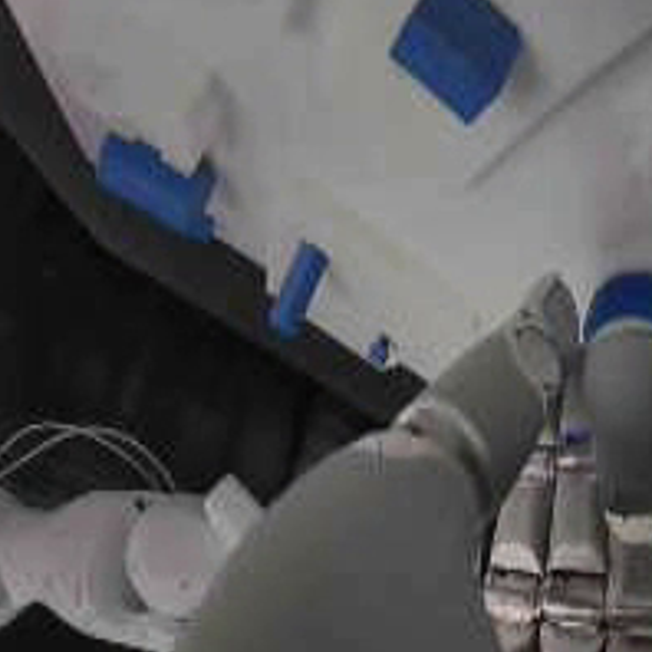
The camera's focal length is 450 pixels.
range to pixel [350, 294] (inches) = 10.1
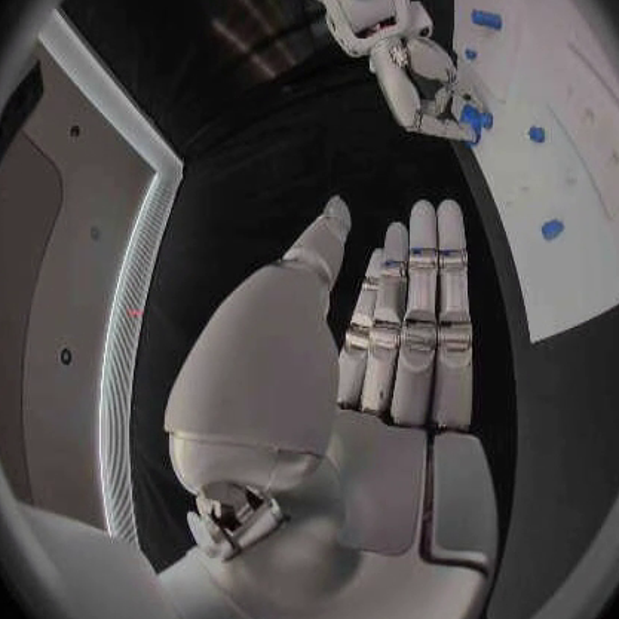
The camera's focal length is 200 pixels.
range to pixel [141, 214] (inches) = 43.4
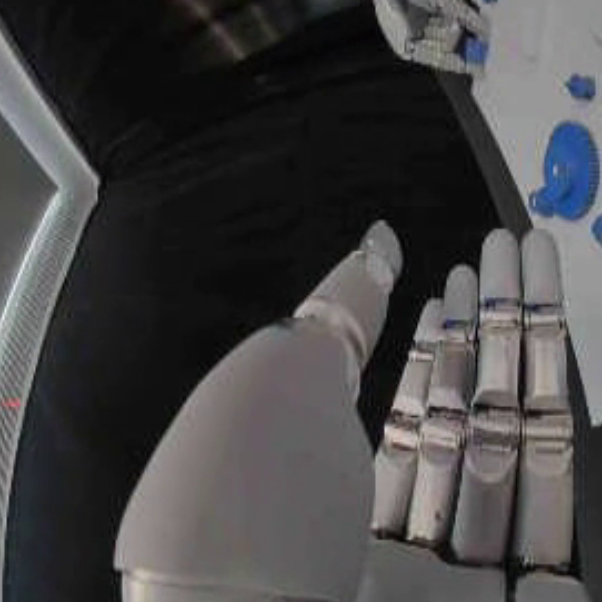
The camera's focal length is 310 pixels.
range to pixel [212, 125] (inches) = 57.3
